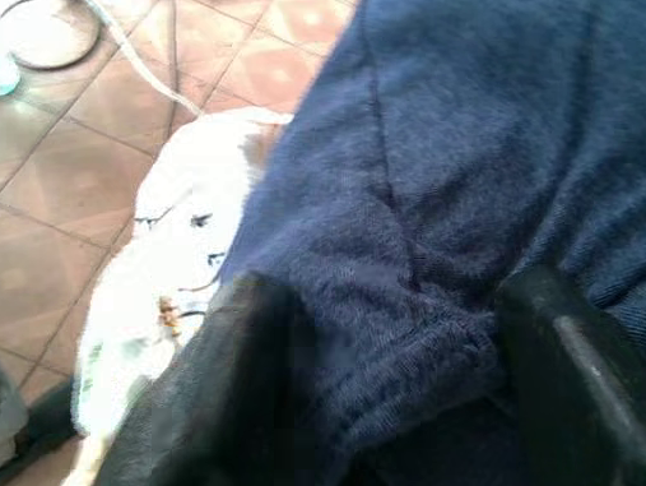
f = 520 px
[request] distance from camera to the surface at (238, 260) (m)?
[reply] Roughly 0.117 m from the viewpoint.
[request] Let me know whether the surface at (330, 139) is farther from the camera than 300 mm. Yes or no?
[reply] no
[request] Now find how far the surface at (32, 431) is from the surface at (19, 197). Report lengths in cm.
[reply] 37.7 cm
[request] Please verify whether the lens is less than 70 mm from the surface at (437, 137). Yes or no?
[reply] no
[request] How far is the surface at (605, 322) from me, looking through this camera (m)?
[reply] That's 0.068 m.
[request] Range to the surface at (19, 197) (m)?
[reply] 0.860 m, roughly.
